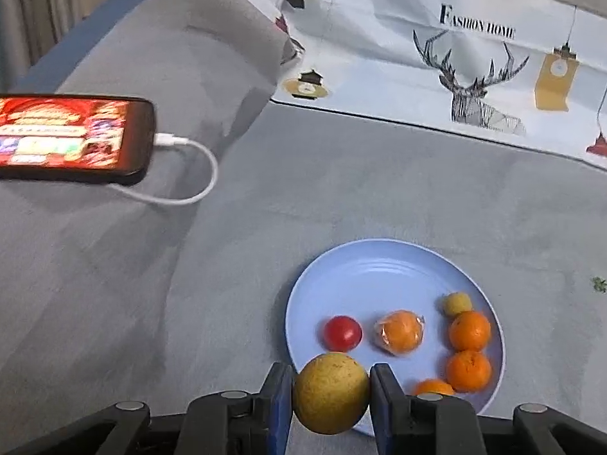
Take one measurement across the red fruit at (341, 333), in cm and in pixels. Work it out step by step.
Physical size ≈ 3.3 cm
Edge pixels: (322, 333), (361, 333)
Size in the image = 361 − 322 = 39 px
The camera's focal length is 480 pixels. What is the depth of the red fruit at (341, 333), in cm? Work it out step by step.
Distance from the camera = focal length × physical size ÷ size in the image = 480 × 3.3 ÷ 39 = 40.6 cm
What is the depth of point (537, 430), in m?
0.085
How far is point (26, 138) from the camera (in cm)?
26.3
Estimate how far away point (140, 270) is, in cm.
29.4
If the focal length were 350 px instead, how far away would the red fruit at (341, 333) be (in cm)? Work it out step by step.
Distance from the camera = focal length × physical size ÷ size in the image = 350 × 3.3 ÷ 39 = 29.6 cm
